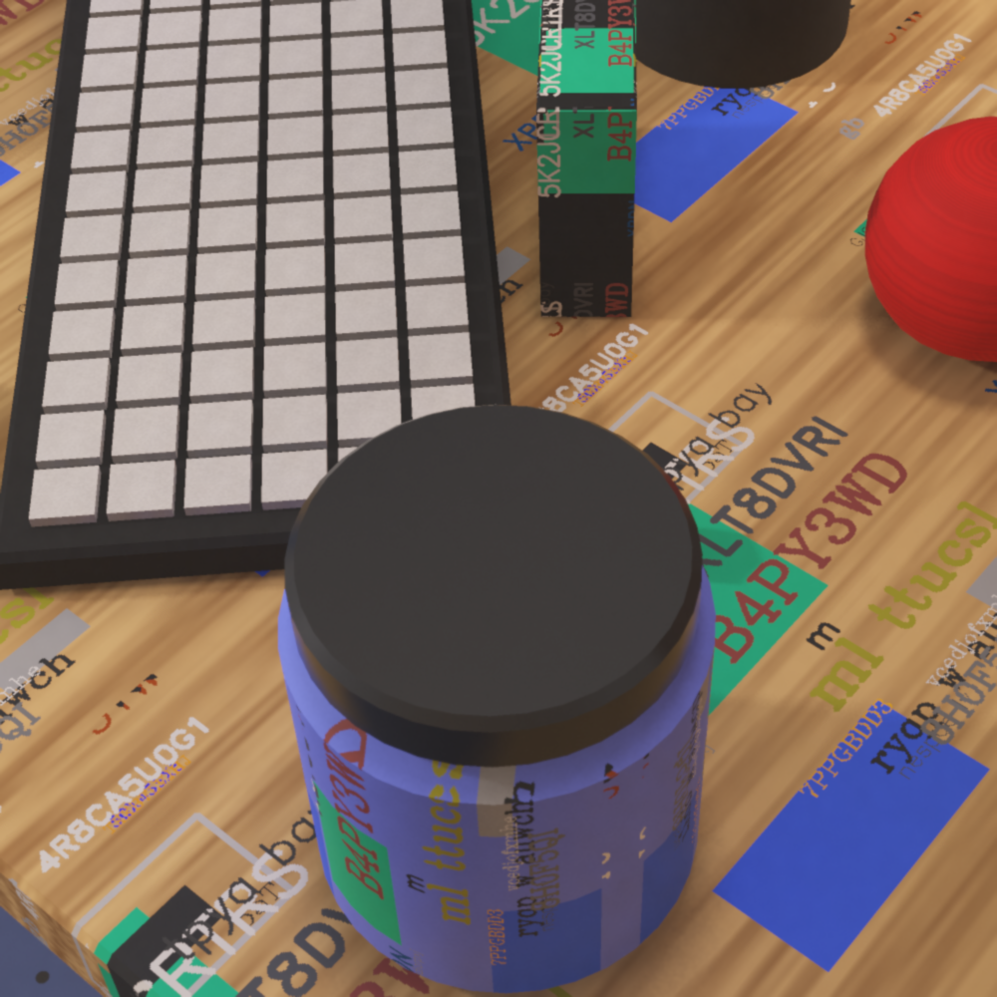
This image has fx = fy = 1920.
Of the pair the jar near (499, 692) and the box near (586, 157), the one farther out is the box.
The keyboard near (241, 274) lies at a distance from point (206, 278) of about 10 millimetres.
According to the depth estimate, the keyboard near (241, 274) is 524 millimetres from the camera.
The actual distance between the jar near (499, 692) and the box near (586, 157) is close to 200 millimetres.
